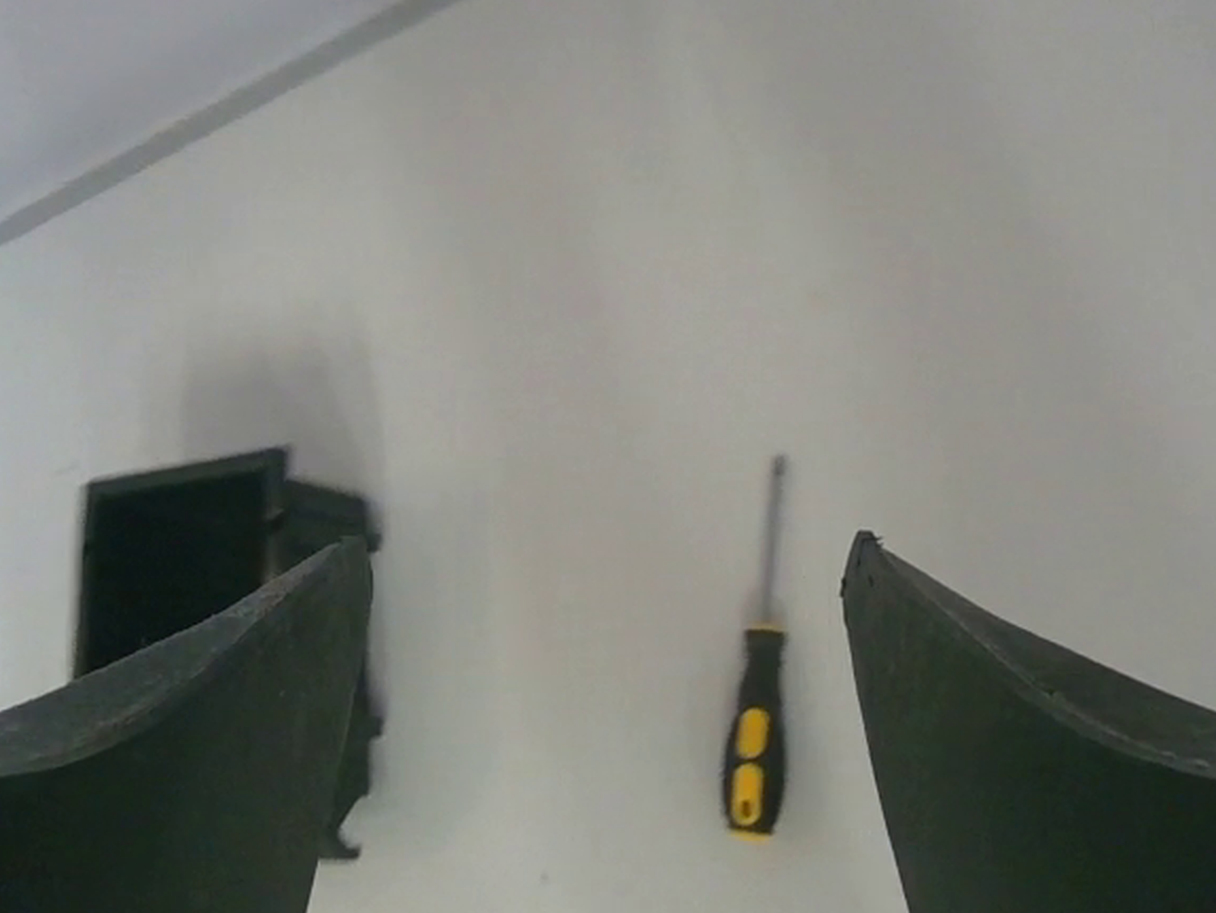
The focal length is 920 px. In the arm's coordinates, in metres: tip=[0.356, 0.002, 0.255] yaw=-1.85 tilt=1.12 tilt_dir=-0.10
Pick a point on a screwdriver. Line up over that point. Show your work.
Screwdriver: at (755, 763)
Spot straight below the gripper: (820, 610)
Offset right in the image ≈ -0.024 m
Offset up in the image ≈ -0.059 m
Image right, in the arm's axes = (cos(yaw), sin(yaw)) = (cos(-1.85), sin(-1.85)) = (-0.276, -0.961)
Image up, in the arm's axes = (-sin(yaw), cos(yaw)) = (0.961, -0.276)
Move = offset right × image right + offset up × image up = -0.024 × (-0.276, -0.961) + (-0.059) × (0.961, -0.276) = (-0.050, 0.039) m
Target = tip + move = (0.356, 0.002) + (-0.050, 0.039) = (0.306, 0.041) m
Distance to move = √((-0.050)² + 0.039²) = 0.063 m
Already lined up (within 0.02 m)? 0.063 ≥ 0.02, so no
